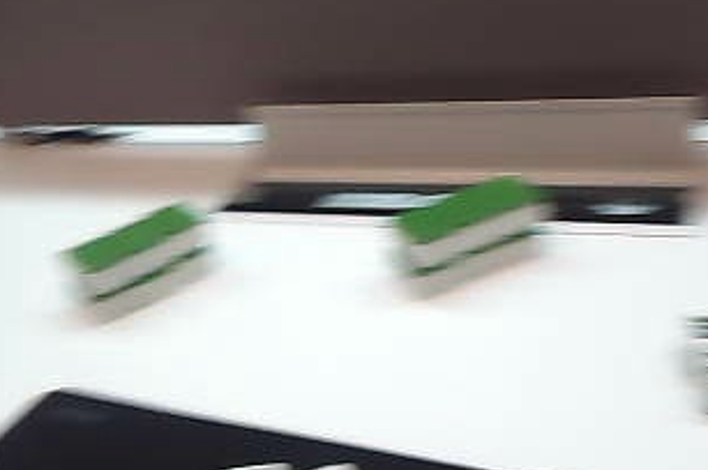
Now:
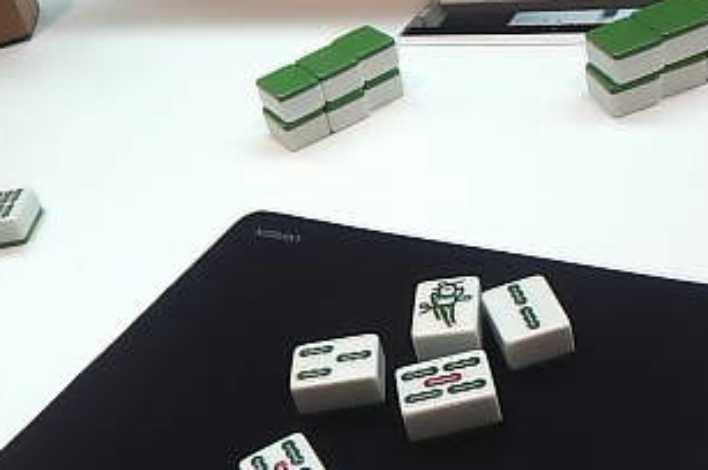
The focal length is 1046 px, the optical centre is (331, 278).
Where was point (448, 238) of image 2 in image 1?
[255, 421]
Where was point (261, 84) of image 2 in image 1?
[70, 256]
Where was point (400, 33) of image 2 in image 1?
[214, 209]
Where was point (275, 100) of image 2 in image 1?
[83, 272]
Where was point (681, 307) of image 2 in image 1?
out of view
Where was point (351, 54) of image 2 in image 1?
[164, 229]
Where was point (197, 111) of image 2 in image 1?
[2, 282]
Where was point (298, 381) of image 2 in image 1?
out of view
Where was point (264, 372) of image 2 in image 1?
out of view
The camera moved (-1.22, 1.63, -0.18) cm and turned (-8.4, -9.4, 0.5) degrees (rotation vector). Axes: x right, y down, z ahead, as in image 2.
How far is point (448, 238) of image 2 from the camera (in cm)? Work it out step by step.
In image 1: (255, 421)
Lens distortion: small
Without the rotation = (255, 421) rotated by (8.4, 9.4, -0.5) degrees = (428, 266)
Shift in y = 266 - 238 = 28 px
Pixels from centre = 266 - 278 = -12 px
Depth = (focal length * move down - pixels from centre * move ahead) / shift = (1046 * 1.63 - (-12) * (-0.18)) / 28 = (1704.98 - 2.16) / 28 = 1702.82 / 28 = 60.8 cm
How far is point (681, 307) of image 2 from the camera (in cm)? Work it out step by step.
In image 1: out of view, so can't triangulate
Depth by eye ~ 50.8 cm
